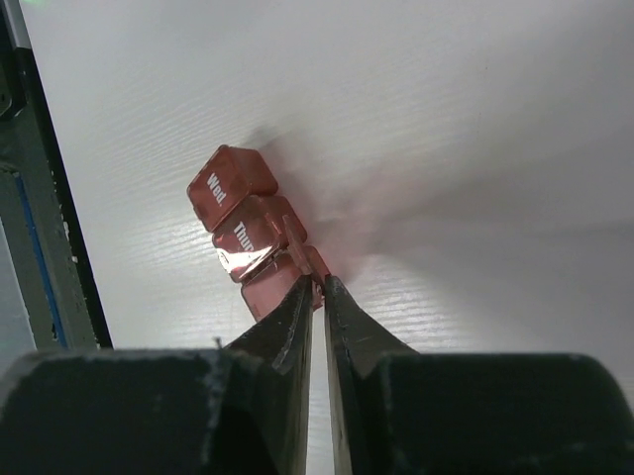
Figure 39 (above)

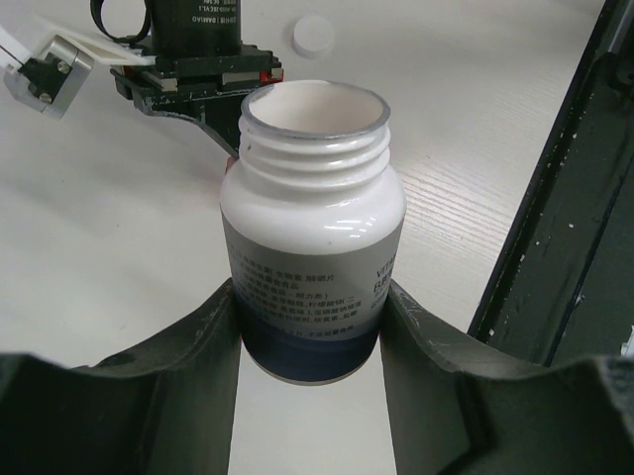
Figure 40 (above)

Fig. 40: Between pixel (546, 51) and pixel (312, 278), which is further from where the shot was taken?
My answer is pixel (546, 51).

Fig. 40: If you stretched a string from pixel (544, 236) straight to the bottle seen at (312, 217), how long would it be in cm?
Best guess: 35.5 cm.

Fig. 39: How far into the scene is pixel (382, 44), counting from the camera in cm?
That's 15.2 cm.

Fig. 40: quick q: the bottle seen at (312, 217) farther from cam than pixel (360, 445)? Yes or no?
No

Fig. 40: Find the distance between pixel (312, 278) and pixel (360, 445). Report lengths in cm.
I'd say 30.9 cm.

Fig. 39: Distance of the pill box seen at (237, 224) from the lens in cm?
Roughly 17.1 cm from the viewpoint.

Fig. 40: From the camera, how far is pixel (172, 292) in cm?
36.0 cm, roughly.

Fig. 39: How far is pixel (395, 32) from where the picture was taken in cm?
The depth is 14.8 cm.

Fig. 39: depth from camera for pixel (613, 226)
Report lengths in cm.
Roughly 12.2 cm from the viewpoint.

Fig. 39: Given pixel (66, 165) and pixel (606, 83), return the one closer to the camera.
Pixel (606, 83) is closest.

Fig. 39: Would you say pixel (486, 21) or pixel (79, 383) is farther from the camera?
Pixel (486, 21) is further away.

